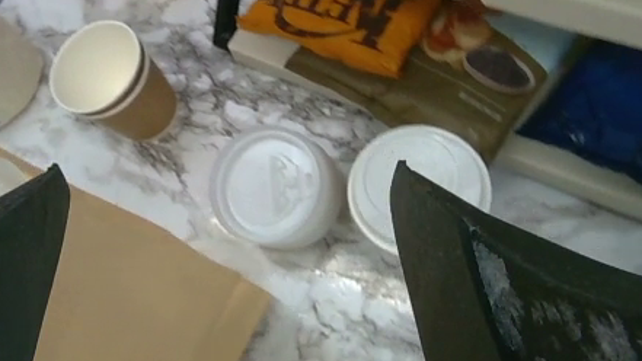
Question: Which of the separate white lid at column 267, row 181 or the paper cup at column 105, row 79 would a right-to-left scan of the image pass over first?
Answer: The separate white lid

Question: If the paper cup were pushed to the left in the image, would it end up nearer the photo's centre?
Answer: No

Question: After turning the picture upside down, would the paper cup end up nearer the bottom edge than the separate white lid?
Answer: Yes

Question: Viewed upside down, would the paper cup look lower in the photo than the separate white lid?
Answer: Yes

